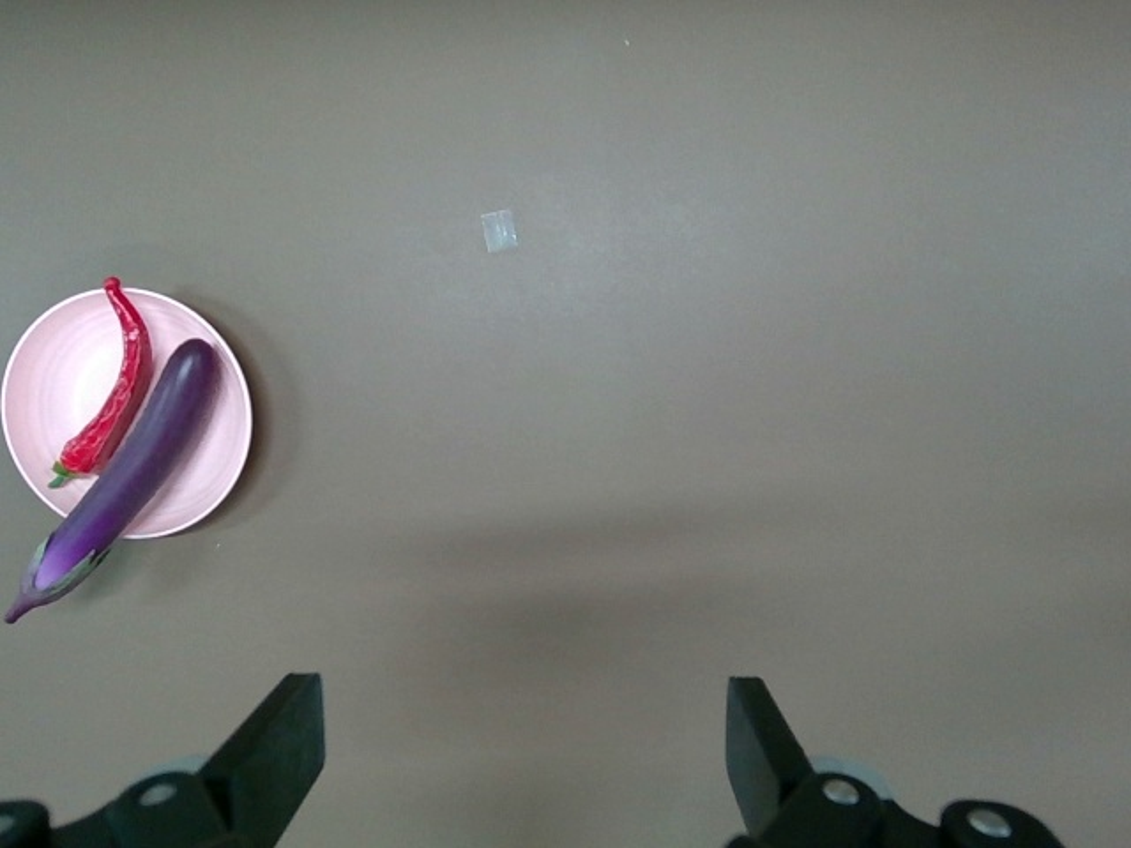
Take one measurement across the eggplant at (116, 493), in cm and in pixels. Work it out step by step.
Actual span ~ 23.7 cm
Edge pixels: (40, 605), (215, 351)
Span in the image = sqrt((215 - 40)**2 + (605 - 351)**2) = 308 px
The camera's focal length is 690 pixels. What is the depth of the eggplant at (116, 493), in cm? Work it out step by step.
Depth = focal length * actual span / span in the image = 690 * 23.7 / 308 = 53.1 cm
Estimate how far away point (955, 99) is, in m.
0.521
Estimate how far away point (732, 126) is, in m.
0.527
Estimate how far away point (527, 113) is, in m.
0.531
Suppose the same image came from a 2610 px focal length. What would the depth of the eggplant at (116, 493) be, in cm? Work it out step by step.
Depth = focal length * actual span / span in the image = 2610 * 23.7 / 308 = 200.8 cm
